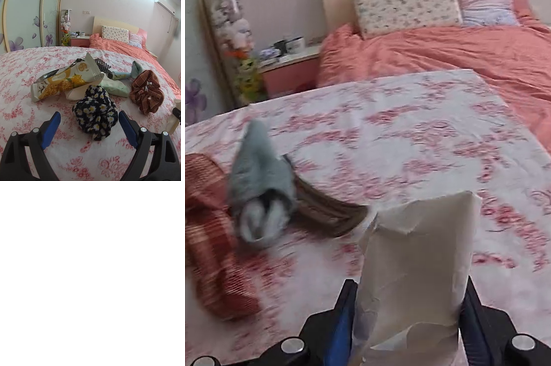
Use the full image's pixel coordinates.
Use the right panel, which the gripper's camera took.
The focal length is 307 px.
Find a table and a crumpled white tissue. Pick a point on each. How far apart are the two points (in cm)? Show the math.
Table: pixel (533, 205), depth ≈ 19.9 cm
Crumpled white tissue: pixel (416, 265), depth ≈ 10.1 cm
Gap in the image plane ≈ 8.6 cm
Depth gap = 19.9 − 10.1 = 9.8 cm
Total distance = √(gap in the image plane² + depth gap²) = √(8.6² + 9.8²) = 13.0 cm
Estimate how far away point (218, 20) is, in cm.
143.5
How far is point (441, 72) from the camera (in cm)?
39.2
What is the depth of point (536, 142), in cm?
25.4
